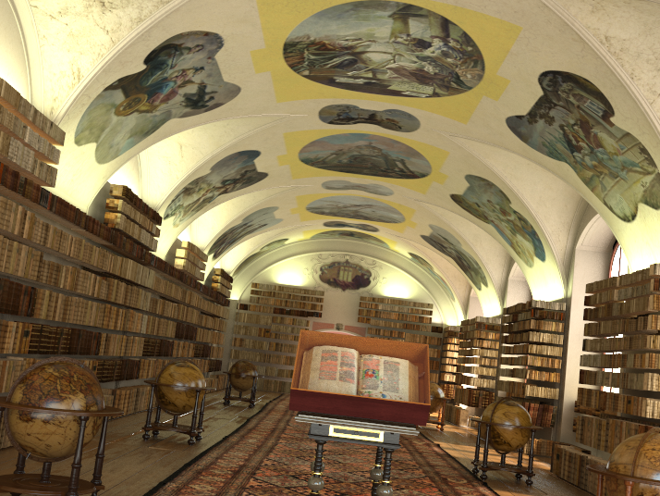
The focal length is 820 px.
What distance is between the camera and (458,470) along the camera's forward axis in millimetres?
14750

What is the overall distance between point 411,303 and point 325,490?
27.3m

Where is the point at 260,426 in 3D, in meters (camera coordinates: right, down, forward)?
(-1.61, 4.11, 18.94)

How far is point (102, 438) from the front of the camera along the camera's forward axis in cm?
829

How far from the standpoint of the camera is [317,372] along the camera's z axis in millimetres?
7449

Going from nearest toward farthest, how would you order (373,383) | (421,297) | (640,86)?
(373,383), (640,86), (421,297)

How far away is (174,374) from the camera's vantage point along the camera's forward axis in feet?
46.8

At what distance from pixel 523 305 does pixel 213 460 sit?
1200cm

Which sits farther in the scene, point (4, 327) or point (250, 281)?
point (250, 281)

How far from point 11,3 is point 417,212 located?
1846cm

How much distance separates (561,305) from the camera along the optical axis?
20699 millimetres

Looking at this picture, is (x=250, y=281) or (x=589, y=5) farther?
(x=250, y=281)

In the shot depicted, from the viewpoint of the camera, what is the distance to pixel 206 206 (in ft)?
81.2

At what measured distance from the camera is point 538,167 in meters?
19.5

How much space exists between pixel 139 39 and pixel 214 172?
30.0ft

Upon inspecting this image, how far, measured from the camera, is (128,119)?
15.5 meters

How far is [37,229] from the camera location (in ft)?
41.1

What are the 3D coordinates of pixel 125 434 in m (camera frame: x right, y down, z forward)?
(-3.62, 3.30, 14.51)

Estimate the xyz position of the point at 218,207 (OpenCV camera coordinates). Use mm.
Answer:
(-3826, -1381, 28192)

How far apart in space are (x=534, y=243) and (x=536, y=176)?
281 centimetres

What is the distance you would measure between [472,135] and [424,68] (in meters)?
3.31

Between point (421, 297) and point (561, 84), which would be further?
point (421, 297)

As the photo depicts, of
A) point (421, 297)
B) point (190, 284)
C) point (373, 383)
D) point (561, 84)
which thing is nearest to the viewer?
point (373, 383)
